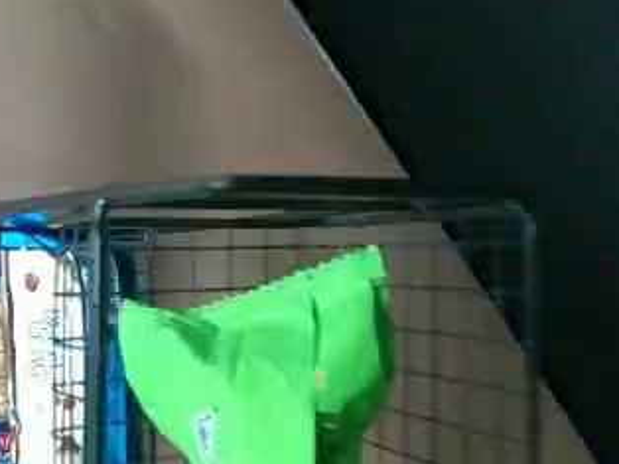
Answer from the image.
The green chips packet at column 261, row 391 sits 5.4 in from the camera.
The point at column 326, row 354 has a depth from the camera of 5.6 in.
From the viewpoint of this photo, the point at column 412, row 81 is 26.2 in away.
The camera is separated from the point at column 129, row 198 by 9.6 in.
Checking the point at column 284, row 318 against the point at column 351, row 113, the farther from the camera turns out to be the point at column 351, row 113.
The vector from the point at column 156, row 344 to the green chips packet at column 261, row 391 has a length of 1.0 in.
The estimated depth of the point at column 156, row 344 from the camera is 5.8 in.
